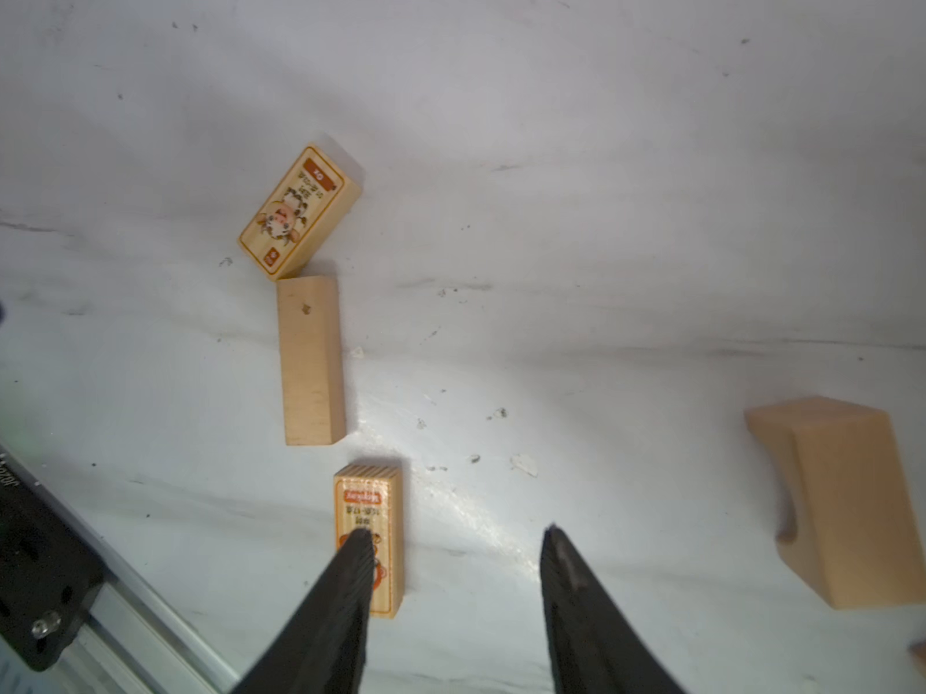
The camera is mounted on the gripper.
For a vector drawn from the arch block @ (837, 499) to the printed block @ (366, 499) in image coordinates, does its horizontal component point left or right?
left
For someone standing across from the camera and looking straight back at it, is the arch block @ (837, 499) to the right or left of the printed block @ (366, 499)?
left
